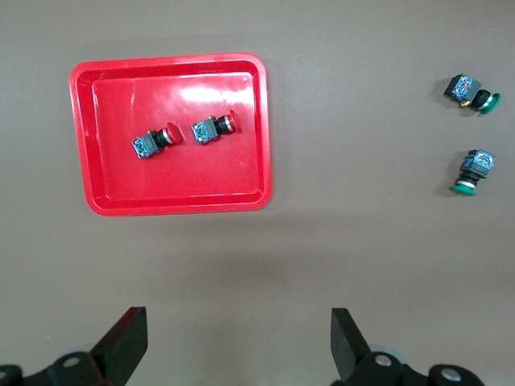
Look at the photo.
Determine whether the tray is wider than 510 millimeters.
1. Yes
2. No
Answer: 2
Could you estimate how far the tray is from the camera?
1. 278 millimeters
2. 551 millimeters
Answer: 2
